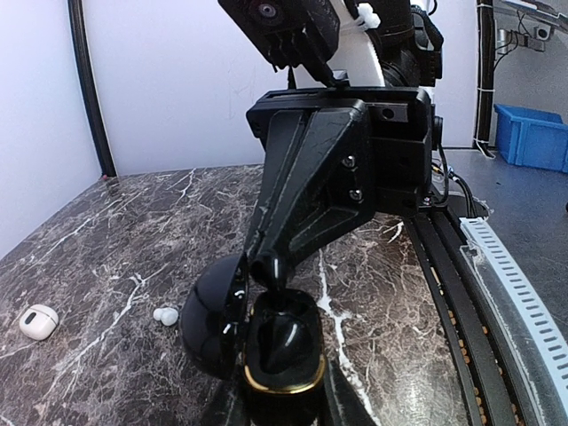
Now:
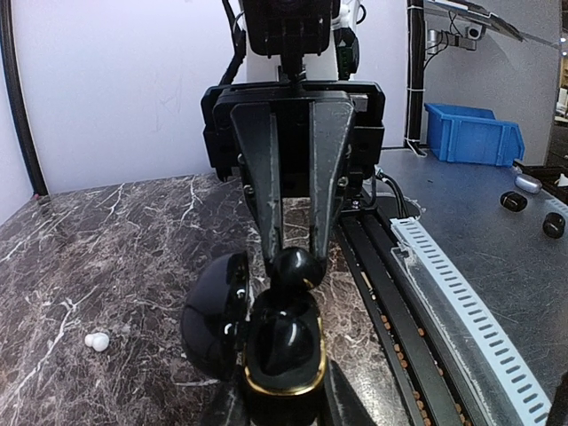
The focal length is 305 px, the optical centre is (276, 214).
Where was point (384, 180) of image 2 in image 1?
[455, 179]
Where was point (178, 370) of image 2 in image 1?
hidden
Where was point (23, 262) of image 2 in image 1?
[91, 237]
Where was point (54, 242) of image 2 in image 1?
[124, 220]
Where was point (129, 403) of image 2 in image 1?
[193, 377]
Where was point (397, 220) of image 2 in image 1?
[466, 219]
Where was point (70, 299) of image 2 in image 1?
[139, 274]
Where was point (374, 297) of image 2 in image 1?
[441, 292]
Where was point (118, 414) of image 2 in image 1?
[181, 387]
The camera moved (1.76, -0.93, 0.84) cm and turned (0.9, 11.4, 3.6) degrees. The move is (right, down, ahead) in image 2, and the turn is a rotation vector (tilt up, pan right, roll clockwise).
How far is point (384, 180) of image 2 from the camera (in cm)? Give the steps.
Match in image 1: (455, 179)
Lens distortion: too large to triangulate
Depth ≈ 50.4 cm
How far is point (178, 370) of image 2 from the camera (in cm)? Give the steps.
Match in image 1: hidden, so can't triangulate
Depth ≈ 23.1 cm
